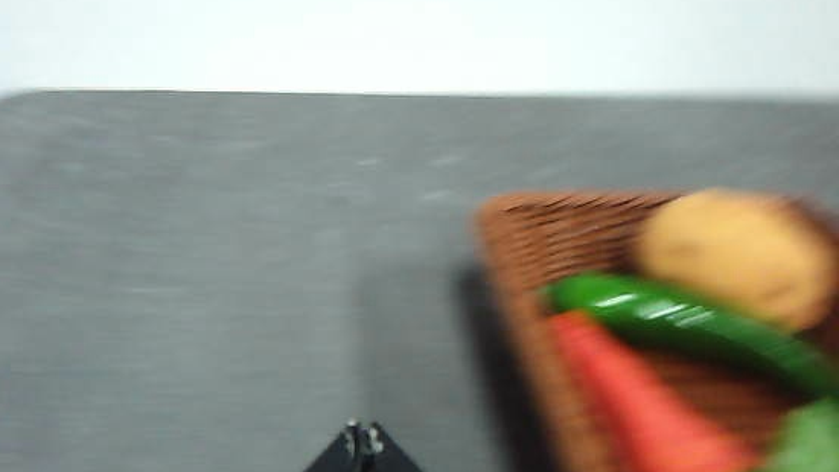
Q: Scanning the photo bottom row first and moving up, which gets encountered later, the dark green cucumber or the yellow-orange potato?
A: The yellow-orange potato.
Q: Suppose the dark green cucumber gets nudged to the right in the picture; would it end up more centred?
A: No.
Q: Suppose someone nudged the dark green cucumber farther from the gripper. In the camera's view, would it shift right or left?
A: Right.
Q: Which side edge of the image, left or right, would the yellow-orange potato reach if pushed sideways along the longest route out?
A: Left.
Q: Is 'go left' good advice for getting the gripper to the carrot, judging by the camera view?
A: No.
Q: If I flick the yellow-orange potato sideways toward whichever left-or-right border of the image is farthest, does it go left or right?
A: Left.
